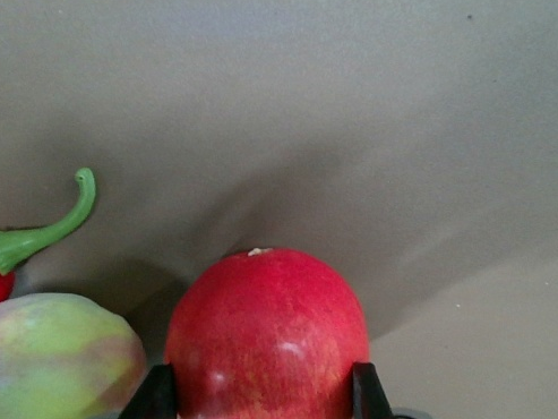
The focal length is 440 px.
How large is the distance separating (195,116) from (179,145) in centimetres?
1.3

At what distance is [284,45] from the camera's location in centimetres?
15.8

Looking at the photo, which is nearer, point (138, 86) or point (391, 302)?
point (138, 86)

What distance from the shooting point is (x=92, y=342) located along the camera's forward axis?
159mm

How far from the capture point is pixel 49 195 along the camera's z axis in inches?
7.11

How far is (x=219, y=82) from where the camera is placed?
163 mm

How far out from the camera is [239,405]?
5.04 inches

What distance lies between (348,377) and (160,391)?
6.0 centimetres

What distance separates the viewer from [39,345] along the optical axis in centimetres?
14.9

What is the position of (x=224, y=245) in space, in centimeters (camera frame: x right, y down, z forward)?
(-2.3, 1.5, 18.6)

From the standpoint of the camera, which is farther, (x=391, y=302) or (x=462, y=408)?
(x=462, y=408)

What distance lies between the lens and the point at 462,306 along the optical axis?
19.5 centimetres

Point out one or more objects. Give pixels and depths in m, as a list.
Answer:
- fruit [267, 347]: 0.129 m

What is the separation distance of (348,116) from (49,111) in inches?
4.45

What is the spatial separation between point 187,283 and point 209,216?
0.112ft

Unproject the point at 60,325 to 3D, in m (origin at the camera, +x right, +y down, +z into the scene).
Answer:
(-0.078, 0.042, 0.158)

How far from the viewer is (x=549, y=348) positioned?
202 millimetres
